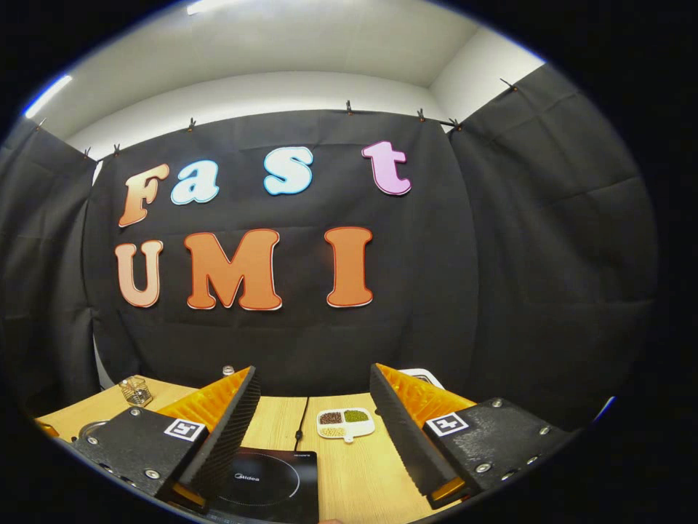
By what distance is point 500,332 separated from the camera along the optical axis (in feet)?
2.311

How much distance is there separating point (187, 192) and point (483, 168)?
1.225 metres

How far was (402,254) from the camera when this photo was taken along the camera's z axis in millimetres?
798

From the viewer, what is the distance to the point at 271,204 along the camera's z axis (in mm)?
747

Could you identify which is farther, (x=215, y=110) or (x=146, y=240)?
(x=215, y=110)

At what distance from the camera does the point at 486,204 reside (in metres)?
0.812

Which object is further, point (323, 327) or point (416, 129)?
point (416, 129)

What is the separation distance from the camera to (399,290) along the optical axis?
0.784m

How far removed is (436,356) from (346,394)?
14.60 inches

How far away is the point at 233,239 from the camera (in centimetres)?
71.2

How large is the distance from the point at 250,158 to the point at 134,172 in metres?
0.618

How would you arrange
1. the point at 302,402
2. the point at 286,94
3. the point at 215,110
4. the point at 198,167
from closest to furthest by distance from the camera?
the point at 302,402
the point at 198,167
the point at 215,110
the point at 286,94

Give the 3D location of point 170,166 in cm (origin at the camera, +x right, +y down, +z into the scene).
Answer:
(-73.6, -48.4, 69.3)

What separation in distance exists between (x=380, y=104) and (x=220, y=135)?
0.870 meters

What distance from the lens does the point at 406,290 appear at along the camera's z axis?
787mm

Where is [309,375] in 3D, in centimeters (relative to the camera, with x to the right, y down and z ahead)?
(-12.4, 44.8, 71.7)

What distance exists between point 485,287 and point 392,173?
611mm

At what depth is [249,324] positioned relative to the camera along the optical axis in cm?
69.7

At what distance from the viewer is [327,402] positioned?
61.4 cm

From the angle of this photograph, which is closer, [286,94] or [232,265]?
[232,265]

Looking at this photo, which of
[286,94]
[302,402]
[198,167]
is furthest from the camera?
[286,94]

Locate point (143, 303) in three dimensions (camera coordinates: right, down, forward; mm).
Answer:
(-775, 179, 616)

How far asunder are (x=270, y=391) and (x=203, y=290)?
0.487 meters
